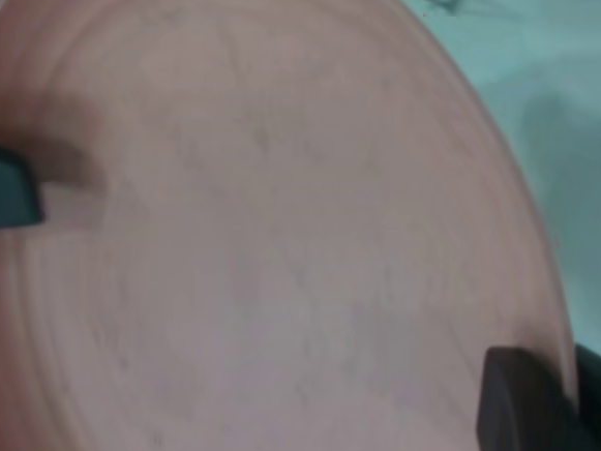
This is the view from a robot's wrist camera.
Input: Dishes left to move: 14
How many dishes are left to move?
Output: There are 14 dishes left to move.
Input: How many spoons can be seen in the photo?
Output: None are visible.
Input: How far does the plate located at <271, 243> lie from the point of view of this shot?
Output: 0.160 metres
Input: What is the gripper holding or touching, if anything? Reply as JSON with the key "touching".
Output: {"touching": "a round, pale pink dish"}
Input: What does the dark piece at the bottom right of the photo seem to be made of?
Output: It seems to be made of black plastic or rubber.
Input: What depth does the camera see point <574, 308> at?
Output: 0.260 metres
